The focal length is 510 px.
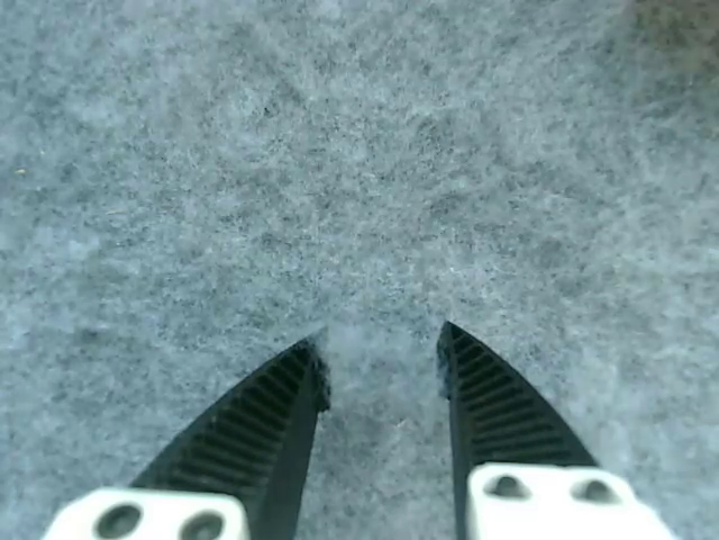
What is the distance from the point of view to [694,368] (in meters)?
0.127

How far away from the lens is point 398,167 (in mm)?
133

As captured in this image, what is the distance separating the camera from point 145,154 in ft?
0.448

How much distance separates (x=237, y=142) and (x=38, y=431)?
0.306 ft

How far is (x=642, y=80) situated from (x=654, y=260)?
46 mm

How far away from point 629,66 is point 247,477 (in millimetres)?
131

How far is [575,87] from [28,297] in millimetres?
155

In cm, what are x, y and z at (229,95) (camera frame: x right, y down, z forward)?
(-3.4, -4.6, 13.6)

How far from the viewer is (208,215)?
0.135m

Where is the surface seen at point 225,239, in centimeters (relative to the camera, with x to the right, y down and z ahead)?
(-3.5, -0.8, 13.4)

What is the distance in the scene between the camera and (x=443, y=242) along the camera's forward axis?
131 mm

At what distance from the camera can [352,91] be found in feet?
0.440

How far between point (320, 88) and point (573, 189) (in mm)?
70

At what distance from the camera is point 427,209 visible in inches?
5.19

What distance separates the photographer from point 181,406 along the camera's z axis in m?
0.134

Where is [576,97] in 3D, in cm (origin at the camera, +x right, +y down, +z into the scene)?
(5.6, -4.4, 13.1)

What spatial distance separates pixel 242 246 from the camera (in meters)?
0.134
